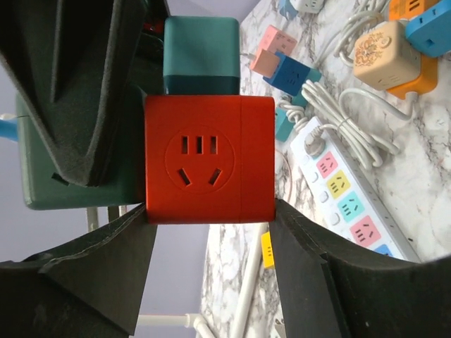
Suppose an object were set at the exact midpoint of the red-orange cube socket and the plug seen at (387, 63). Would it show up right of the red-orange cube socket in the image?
Yes.
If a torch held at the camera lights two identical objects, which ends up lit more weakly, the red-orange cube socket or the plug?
The plug.
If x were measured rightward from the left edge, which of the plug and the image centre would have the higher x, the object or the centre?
The object.
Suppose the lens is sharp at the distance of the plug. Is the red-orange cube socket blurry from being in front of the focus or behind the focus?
In front of the focus.
